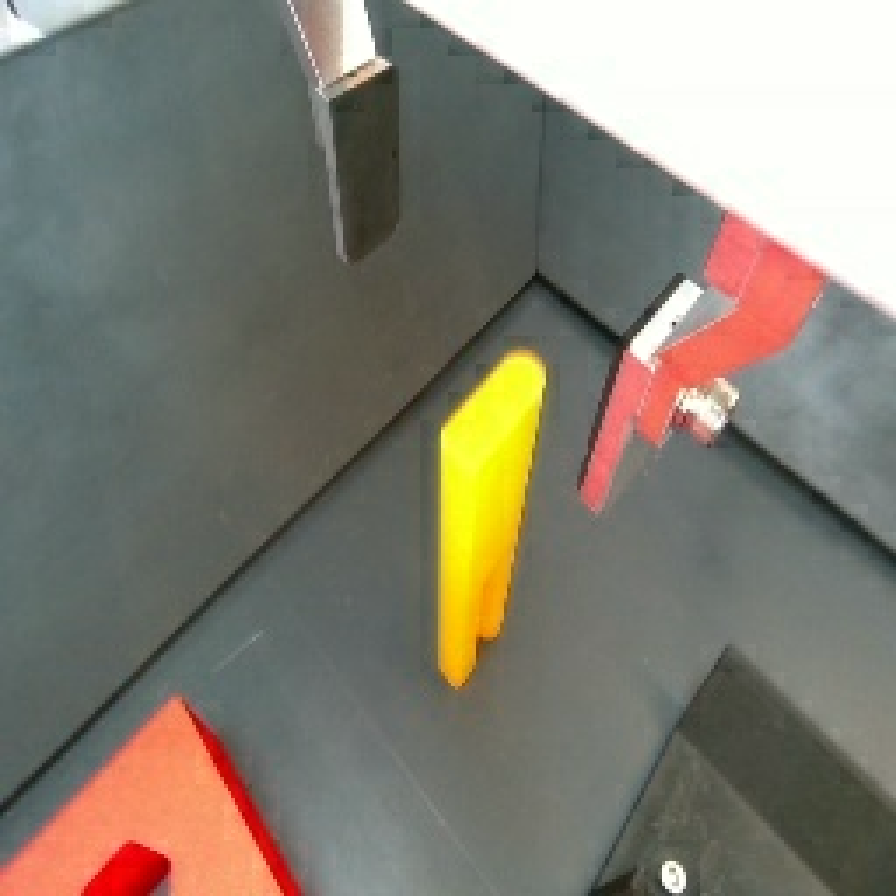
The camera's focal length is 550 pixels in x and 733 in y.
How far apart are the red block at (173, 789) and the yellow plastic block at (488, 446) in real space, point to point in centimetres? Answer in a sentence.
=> The distance separating the red block at (173, 789) and the yellow plastic block at (488, 446) is roughly 16.4 cm.
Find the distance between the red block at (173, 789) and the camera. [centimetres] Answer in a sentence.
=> From where the picture was taken, the red block at (173, 789) is about 21.3 cm away.
